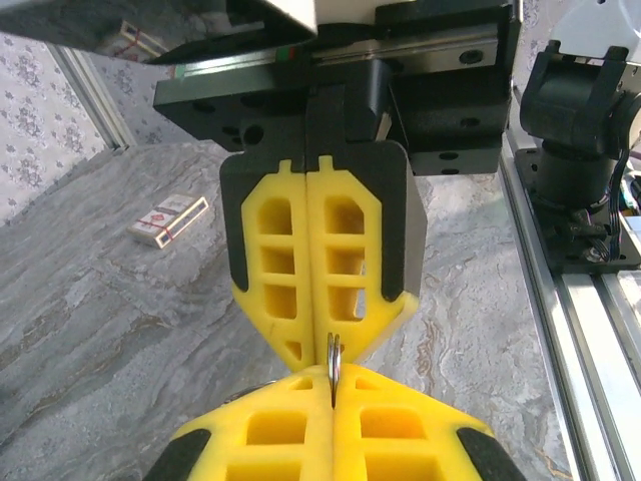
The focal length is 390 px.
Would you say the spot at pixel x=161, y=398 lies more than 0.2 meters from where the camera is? Yes
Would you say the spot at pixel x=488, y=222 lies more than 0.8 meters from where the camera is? No
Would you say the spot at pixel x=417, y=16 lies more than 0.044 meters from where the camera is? Yes
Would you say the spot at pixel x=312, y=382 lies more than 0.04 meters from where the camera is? Yes
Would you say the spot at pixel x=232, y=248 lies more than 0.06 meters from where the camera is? Yes
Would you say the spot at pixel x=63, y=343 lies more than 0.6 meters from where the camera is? No
